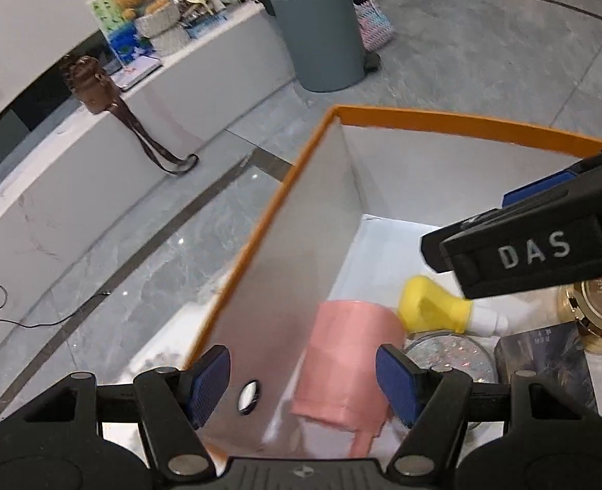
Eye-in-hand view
Looking through the camera, the surface at (141, 236) is about 103 centimetres away.
Looking through the camera, the surface at (589, 340) is about 19 centimetres away.
Looking through the camera, the surface at (74, 186) is about 96 centimetres away.
Looking through the camera, the surface at (377, 65) is about 117 centimetres away.
Looking through the camera, the surface at (453, 423) is about 7 centimetres away.
Looking through the camera, the surface at (144, 51) is about 109 centimetres away.
distance from the surface at (165, 259) to the surface at (141, 236) is roughly 15 centimetres
